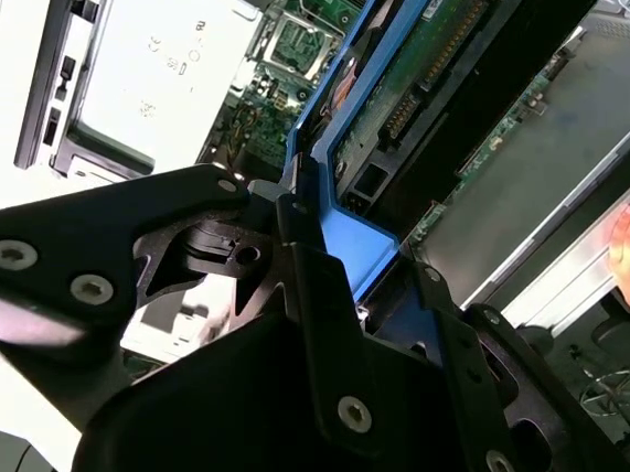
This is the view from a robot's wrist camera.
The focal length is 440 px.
what depth is point 365,179 at
(Unit: centimetres) 13.8
Between point 505,163 and point 54,127, which is nearer the lens? point 54,127
distance camera point 490,458
(Unit: centimetres) 7.2
Straight-line distance, point 54,127 to point 505,163 (centimetres)? 37.1
Where along the depth axis is point 151,92, counting from the camera (centimetres)? 26.5
